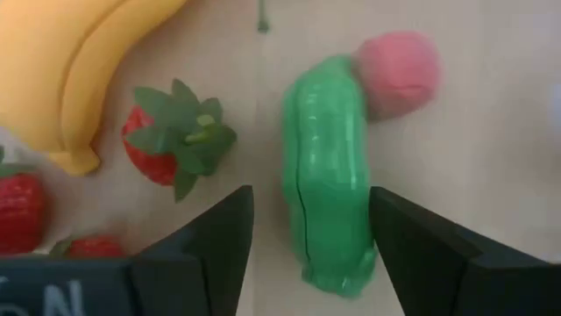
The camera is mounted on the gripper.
What's your best estimate of how long the green pod is (cm)? Leave out the unit.
Answer: 8.4
what is distance between the strawberry at [178, 140] and the banana at [68, 38]
Give it in cm. Leave out the unit.
Answer: 4.6
Judging by the image, how wide do you think the green pod is (cm)? Leave out the unit.
Answer: 3.0
